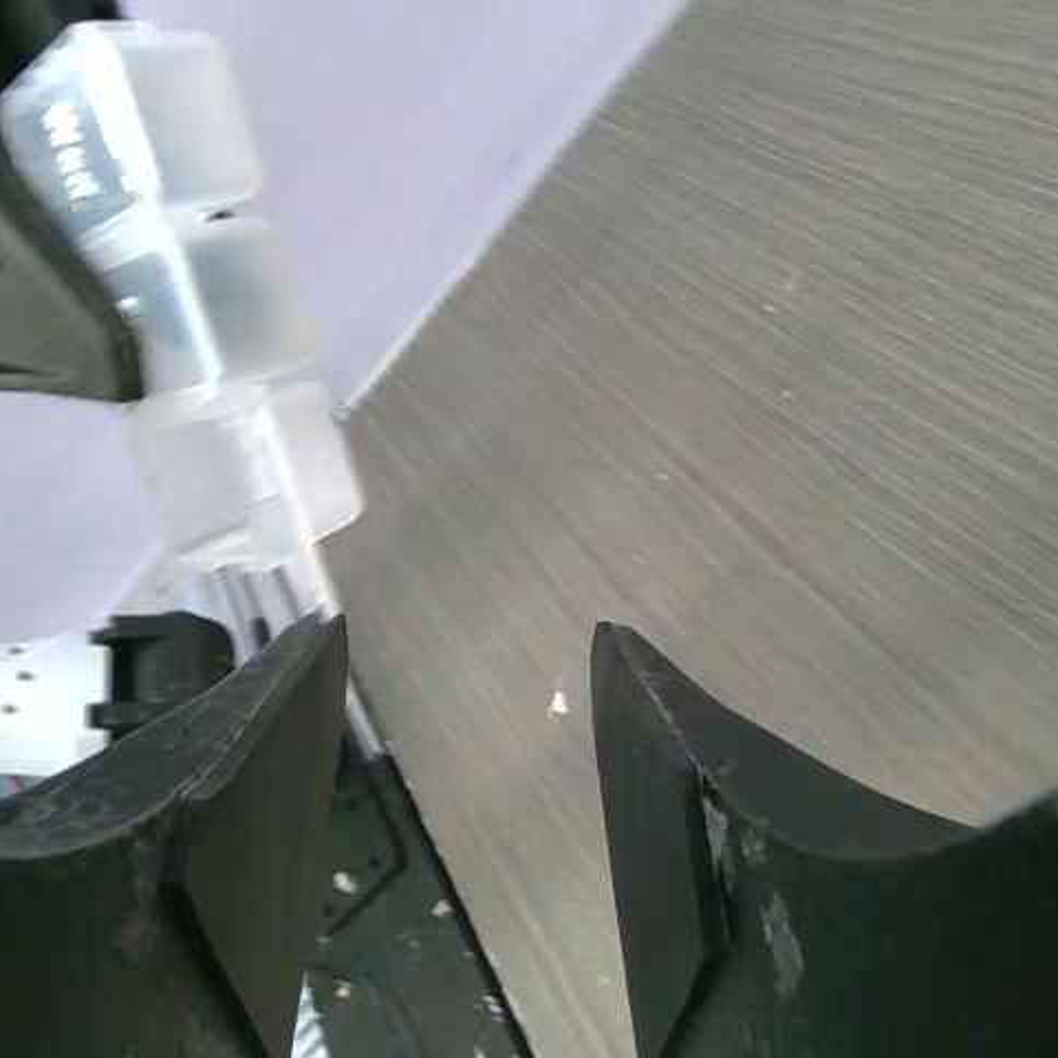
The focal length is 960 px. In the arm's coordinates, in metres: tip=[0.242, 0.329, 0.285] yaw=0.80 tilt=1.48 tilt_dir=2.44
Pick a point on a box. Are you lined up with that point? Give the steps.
Box: at (195, 331)
Going straight down, the gripper lands at: (965, 913)
Gap right in the image ~ -0.014 m
Gap up in the image ~ 0.039 m
Image right, in the arm's axes = (cos(yaw), sin(yaw)) = (cos(0.80), sin(0.80)) = (0.697, 0.717)
Image up, in the arm's axes = (-sin(yaw), cos(yaw)) = (-0.717, 0.697)
Move = gap right * image right + gap up * image up = -0.014 * (0.697, 0.717) + 0.039 * (-0.717, 0.697) = (-0.038, 0.017) m
Target = tip + move = (0.242, 0.329) + (-0.038, 0.017) = (0.204, 0.346) m
Distance to move = sqrt((-0.038)**2 + 0.017**2) = 0.042 m
Lined up (within 0.02 m)? 0.042 >= 0.02, so no
